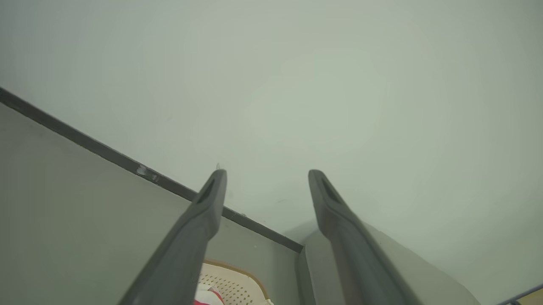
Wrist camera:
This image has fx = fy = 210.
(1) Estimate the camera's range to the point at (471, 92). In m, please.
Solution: approximately 0.583 m
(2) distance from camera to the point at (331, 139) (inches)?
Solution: approximately 25.1 in
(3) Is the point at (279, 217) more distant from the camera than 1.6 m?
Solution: no
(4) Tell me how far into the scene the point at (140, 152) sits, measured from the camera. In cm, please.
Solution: approximately 63.0 cm
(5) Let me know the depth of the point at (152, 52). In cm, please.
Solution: approximately 49.7 cm
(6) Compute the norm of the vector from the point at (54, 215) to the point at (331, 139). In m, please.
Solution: approximately 0.715 m
